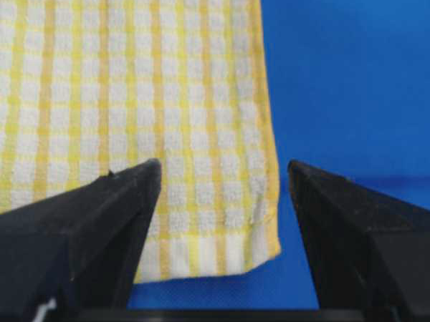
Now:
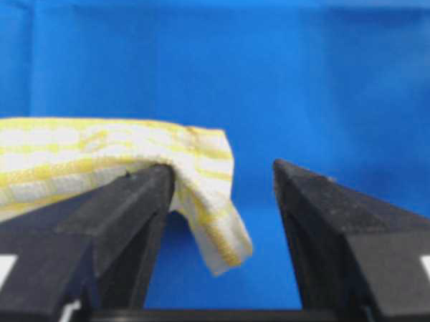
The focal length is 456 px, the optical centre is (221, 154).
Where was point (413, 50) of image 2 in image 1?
out of view
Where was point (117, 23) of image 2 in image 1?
out of view
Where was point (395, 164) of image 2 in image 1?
out of view
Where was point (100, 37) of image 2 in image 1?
out of view
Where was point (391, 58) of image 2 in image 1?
out of view
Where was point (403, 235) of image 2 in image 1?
on the gripper
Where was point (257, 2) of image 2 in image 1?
out of view
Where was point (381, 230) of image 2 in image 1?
on the gripper
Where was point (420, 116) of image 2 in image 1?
out of view
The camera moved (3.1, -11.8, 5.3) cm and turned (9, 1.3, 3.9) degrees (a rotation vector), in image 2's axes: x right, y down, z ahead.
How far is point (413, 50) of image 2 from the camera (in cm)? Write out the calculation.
Match in image 1: out of view, so can't triangulate
Depth ~ 30.2 cm
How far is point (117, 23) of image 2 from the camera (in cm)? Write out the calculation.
Match in image 1: out of view, so can't triangulate
Depth ~ 26.9 cm
